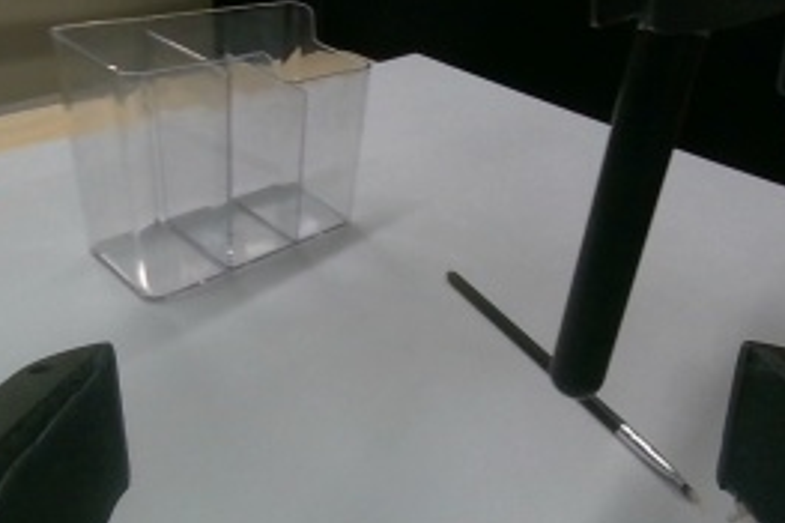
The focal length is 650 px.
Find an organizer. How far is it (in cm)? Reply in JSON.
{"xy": [213, 100], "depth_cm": 24.7}
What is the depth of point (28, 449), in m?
0.068
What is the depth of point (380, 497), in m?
0.218
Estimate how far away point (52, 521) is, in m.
0.072
